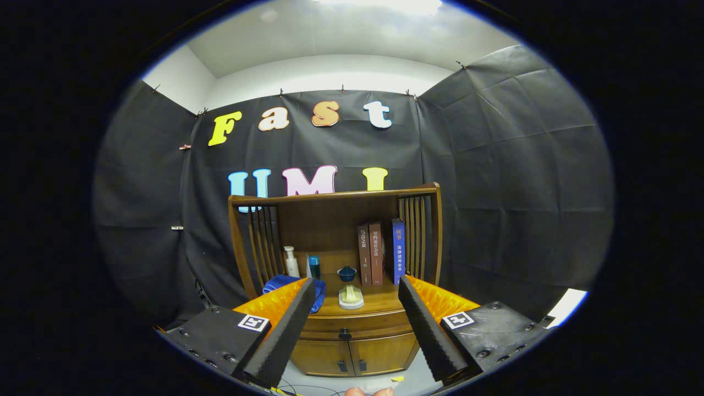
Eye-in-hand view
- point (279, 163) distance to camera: 109 cm
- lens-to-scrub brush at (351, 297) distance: 46 cm
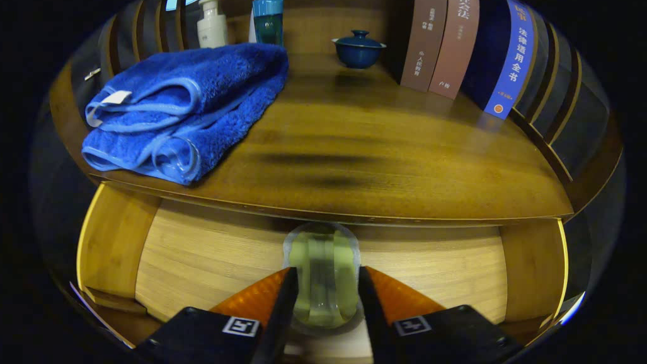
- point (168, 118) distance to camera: 9 cm
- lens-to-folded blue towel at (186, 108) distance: 10 cm
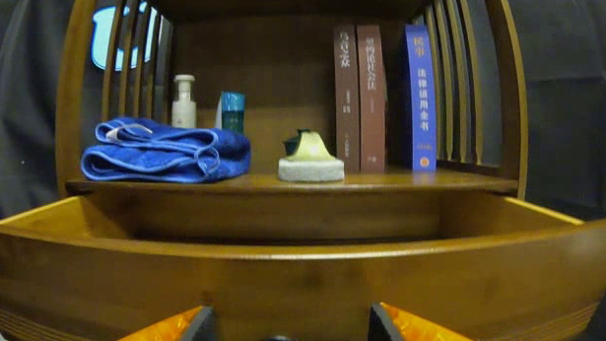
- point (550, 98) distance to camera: 68 cm
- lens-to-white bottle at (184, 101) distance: 51 cm
